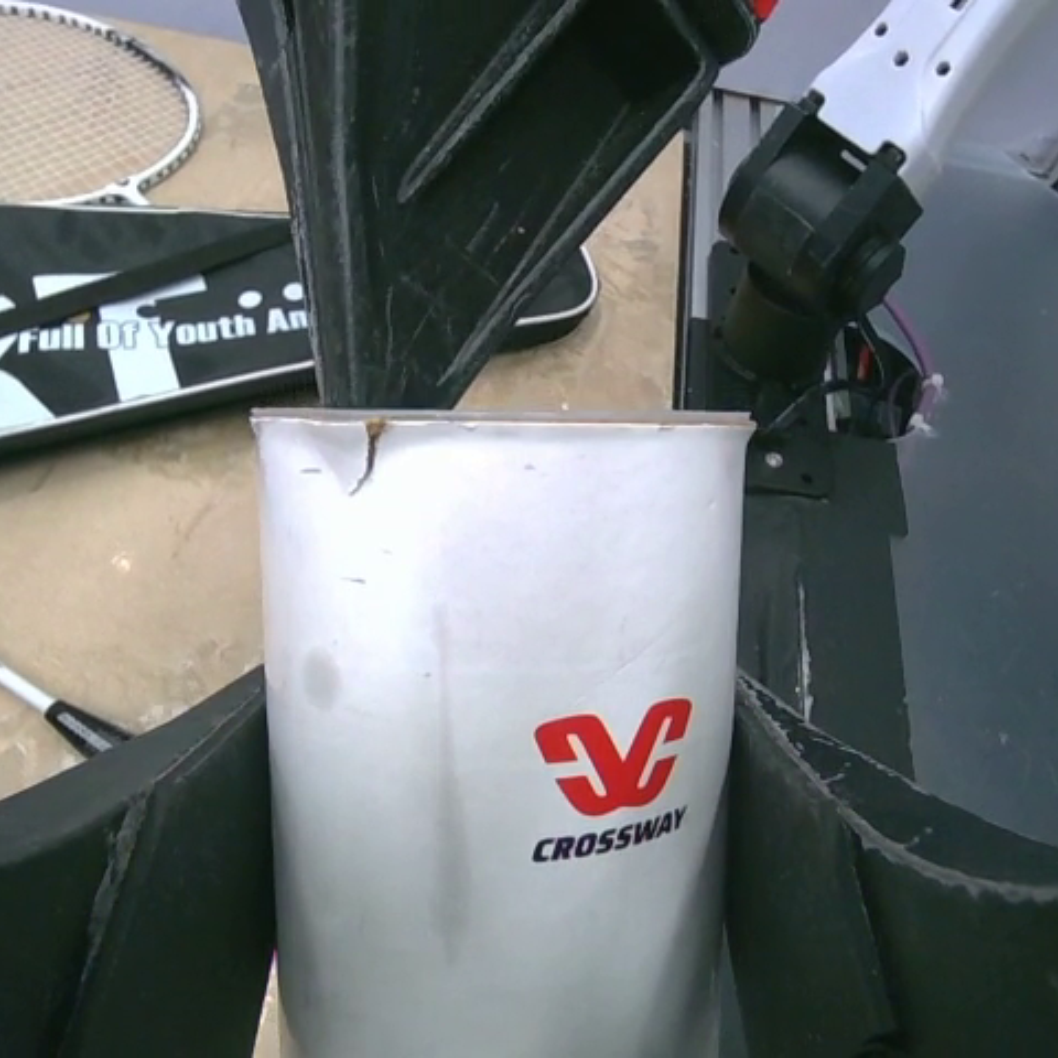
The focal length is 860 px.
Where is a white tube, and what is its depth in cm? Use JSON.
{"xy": [501, 594], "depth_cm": 8.8}
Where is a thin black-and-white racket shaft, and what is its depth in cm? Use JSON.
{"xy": [89, 732], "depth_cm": 33.6}
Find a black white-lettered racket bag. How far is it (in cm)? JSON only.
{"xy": [1, 329], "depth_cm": 42.4}
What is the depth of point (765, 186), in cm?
40.5
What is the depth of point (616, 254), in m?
0.566
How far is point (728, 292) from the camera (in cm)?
54.6
